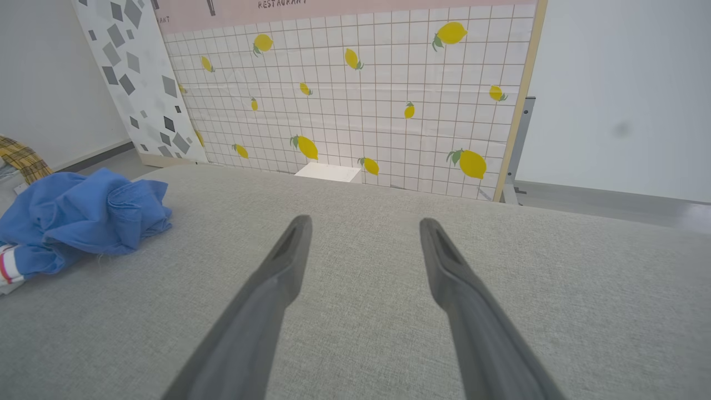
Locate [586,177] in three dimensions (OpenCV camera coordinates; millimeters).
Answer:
(790, -68, 919)

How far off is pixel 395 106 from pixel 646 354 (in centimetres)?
78.1

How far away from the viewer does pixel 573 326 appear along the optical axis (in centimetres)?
21.5

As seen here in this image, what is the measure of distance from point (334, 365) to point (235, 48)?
3.521 ft

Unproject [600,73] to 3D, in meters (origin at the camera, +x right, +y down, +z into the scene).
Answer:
(0.710, -0.361, 0.767)

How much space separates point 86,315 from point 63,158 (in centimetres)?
200.8

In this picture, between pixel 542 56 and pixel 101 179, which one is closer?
pixel 101 179

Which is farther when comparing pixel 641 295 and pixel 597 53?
pixel 597 53

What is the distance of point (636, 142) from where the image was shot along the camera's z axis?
2.672 ft

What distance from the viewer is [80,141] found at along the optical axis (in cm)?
161.7

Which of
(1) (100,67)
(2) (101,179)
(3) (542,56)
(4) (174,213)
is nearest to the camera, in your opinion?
(2) (101,179)

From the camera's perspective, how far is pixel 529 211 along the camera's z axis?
1.213 ft

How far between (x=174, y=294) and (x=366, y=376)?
20.5 centimetres

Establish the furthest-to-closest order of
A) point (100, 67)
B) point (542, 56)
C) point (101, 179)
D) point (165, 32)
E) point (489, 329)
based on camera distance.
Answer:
point (100, 67), point (165, 32), point (542, 56), point (101, 179), point (489, 329)

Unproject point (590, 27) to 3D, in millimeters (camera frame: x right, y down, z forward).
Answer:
(648, -470, 725)

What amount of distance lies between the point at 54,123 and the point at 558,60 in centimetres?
242.7

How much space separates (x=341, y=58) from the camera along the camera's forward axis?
0.836 meters

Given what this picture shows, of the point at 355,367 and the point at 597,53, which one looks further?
the point at 597,53

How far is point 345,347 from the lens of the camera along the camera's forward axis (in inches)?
8.36

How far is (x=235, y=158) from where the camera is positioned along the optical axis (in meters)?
1.244

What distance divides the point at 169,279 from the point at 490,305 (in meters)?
0.319

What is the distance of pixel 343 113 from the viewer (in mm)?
930

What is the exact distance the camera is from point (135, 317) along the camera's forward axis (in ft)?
0.814
